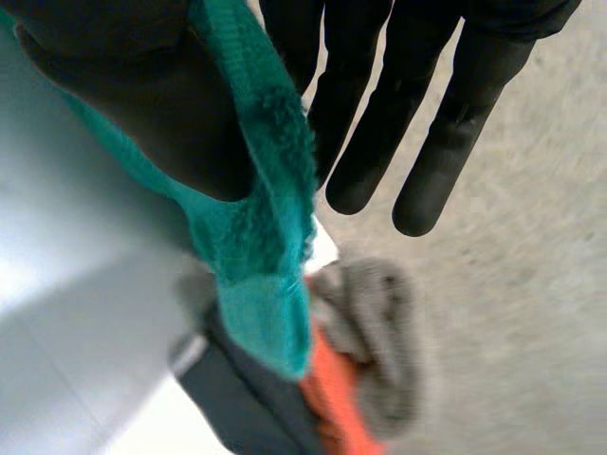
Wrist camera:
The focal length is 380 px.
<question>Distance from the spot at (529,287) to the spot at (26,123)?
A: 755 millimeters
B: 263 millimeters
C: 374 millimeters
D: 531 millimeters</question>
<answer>A: 755 millimeters</answer>
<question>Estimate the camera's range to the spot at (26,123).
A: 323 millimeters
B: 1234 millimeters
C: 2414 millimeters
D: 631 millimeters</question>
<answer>A: 323 millimeters</answer>
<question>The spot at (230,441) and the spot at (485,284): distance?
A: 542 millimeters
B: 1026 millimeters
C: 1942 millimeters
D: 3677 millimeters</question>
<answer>A: 542 millimeters</answer>
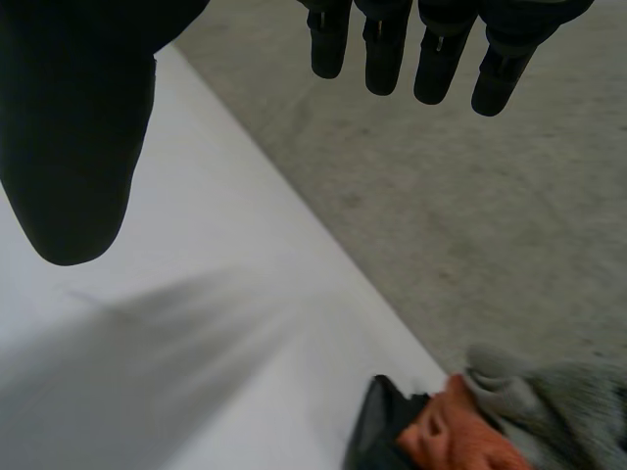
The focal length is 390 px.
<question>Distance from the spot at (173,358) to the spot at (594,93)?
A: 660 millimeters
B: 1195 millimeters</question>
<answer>A: 660 millimeters</answer>
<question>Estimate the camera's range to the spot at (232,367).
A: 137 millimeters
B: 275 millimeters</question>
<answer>B: 275 millimeters</answer>
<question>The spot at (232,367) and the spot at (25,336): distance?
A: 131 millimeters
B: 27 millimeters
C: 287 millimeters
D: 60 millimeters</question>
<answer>A: 131 millimeters</answer>
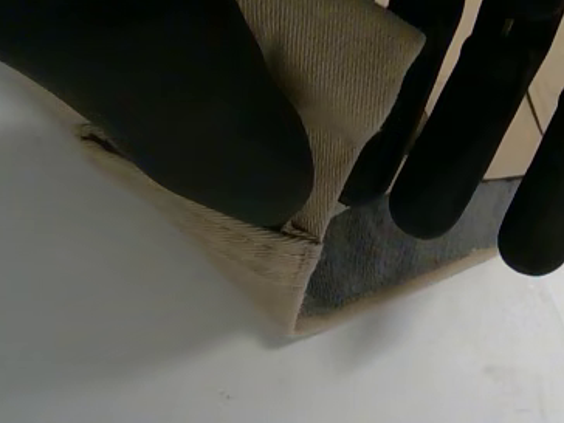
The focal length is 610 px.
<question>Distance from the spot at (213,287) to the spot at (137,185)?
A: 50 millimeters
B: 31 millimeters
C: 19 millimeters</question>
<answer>B: 31 millimeters</answer>
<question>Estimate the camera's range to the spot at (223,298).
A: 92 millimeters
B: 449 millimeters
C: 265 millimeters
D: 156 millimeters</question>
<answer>D: 156 millimeters</answer>
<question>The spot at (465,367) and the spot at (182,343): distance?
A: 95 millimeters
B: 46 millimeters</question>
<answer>A: 95 millimeters</answer>
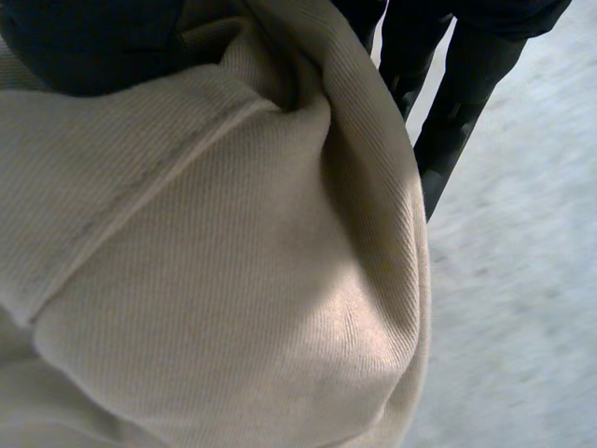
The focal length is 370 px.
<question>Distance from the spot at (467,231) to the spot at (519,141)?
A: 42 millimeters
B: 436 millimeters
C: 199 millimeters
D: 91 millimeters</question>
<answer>C: 199 millimeters</answer>
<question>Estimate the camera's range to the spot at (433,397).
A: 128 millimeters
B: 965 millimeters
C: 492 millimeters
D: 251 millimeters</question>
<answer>C: 492 millimeters</answer>
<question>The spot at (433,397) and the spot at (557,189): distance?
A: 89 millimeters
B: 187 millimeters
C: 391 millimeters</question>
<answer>C: 391 millimeters</answer>
